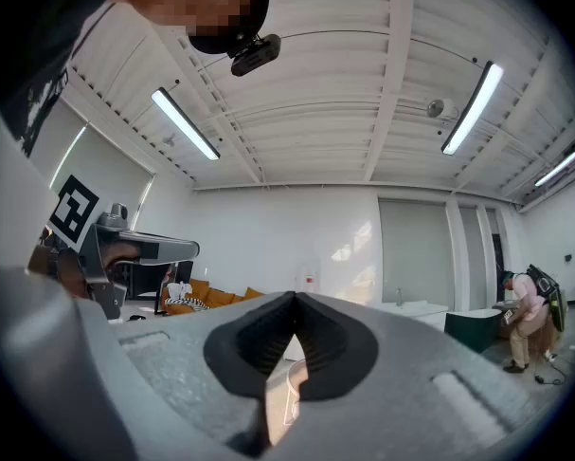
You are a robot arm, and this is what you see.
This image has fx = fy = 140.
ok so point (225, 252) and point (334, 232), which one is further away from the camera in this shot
point (225, 252)

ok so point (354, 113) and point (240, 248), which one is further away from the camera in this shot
point (240, 248)

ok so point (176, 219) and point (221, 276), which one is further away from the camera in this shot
point (176, 219)

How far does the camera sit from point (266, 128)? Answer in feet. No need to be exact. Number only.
5

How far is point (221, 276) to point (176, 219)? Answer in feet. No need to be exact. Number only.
6

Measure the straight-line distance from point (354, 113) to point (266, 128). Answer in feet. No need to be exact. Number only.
4

